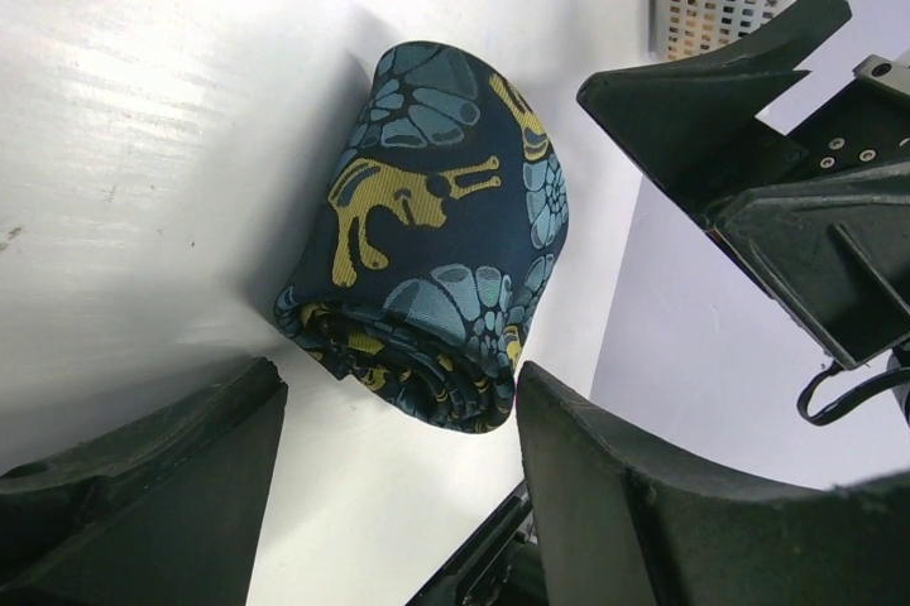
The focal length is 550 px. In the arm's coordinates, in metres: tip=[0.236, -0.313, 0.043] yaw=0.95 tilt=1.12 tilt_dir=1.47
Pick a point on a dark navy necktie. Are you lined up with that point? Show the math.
Dark navy necktie: pixel (408, 297)
Where the gripper would land if it went straight down: (397, 370)
Offset right in the image ≈ -0.018 m
Offset up in the image ≈ 0.032 m
Image right, in the arm's axes = (cos(yaw), sin(yaw)) = (cos(0.95), sin(0.95)) = (0.582, 0.813)
Image up, in the arm's axes = (-sin(yaw), cos(yaw)) = (-0.813, 0.582)
Move = offset right · image right + offset up · image up = -0.018 · (0.582, 0.813) + 0.032 · (-0.813, 0.582) = (-0.036, 0.004) m
Goal = tip + move = (0.236, -0.313) + (-0.036, 0.004) = (0.200, -0.309) m
Distance to move = √((-0.036)² + 0.004²) = 0.036 m
Lined up (within 0.02 m)? 0.036 ≥ 0.02, so no
